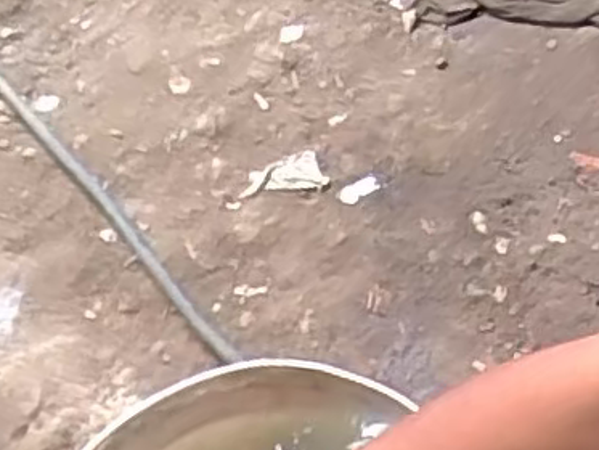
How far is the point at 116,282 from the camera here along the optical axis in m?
0.972

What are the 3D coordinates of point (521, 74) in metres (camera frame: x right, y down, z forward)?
(0.248, -0.169, 1.080)

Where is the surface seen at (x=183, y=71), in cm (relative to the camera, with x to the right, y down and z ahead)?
(-12.6, -17.1, 112.0)

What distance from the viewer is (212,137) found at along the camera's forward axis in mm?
1060

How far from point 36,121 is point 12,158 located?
49mm

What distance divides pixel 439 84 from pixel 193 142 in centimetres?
27.2

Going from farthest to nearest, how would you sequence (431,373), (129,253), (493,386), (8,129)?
(8,129)
(129,253)
(431,373)
(493,386)

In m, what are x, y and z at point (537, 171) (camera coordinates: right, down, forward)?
(0.248, -0.056, 1.010)

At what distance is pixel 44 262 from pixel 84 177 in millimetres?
104

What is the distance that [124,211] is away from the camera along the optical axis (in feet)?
3.347

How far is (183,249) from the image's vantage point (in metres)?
0.983

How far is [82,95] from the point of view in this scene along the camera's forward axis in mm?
1130

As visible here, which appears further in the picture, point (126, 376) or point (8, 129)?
point (8, 129)

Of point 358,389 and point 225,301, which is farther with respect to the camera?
point 225,301

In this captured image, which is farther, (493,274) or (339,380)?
(493,274)

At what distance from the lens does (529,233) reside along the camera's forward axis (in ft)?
3.190

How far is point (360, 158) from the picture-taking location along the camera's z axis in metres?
1.024

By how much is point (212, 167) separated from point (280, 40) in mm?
183

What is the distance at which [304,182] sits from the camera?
40.06 inches

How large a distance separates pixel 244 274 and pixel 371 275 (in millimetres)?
120

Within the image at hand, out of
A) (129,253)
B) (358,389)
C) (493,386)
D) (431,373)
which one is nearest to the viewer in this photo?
(493,386)

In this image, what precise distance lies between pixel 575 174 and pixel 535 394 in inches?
23.09

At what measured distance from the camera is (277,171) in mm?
1027
